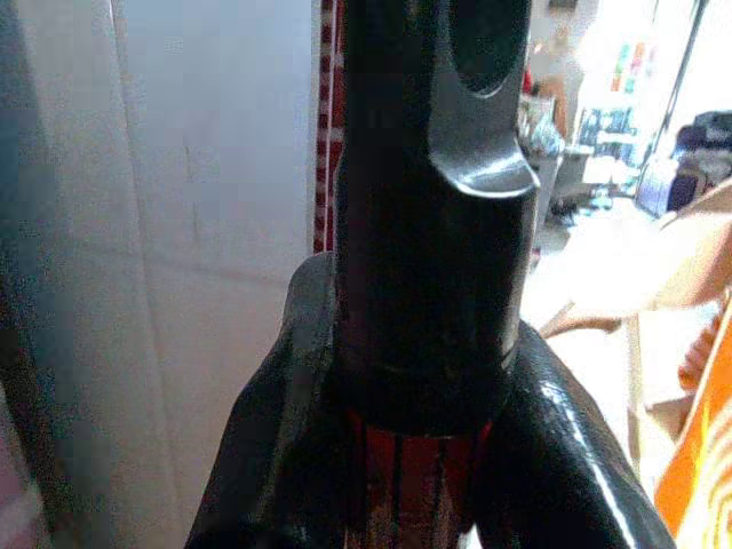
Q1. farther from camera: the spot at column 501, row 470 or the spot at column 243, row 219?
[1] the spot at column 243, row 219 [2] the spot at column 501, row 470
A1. [1]

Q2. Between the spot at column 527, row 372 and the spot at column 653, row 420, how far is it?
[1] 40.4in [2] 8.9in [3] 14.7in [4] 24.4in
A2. [1]

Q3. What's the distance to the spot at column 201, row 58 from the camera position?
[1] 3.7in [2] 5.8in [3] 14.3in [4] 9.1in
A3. [3]

